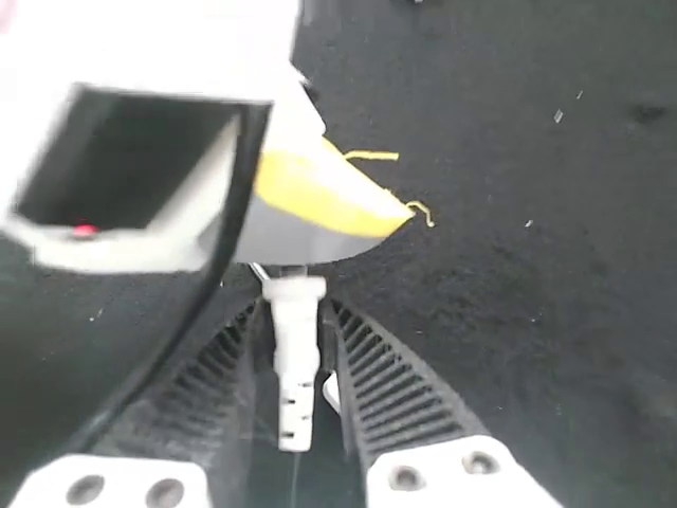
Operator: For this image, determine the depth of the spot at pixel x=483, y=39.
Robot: The distance from the camera to the spot at pixel x=483, y=39 is 26.0 centimetres.
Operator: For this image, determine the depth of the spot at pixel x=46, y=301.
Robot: The distance from the camera to the spot at pixel x=46, y=301 is 18.5 centimetres.
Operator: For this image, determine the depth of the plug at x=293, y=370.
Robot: The distance from the camera to the plug at x=293, y=370 is 11.7 centimetres.
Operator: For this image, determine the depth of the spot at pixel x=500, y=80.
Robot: The distance from the camera to the spot at pixel x=500, y=80 is 25.2 centimetres.
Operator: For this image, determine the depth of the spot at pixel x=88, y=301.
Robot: The distance from the camera to the spot at pixel x=88, y=301 is 18.7 centimetres.
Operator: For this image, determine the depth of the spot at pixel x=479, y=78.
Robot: The distance from the camera to the spot at pixel x=479, y=78 is 25.0 centimetres.
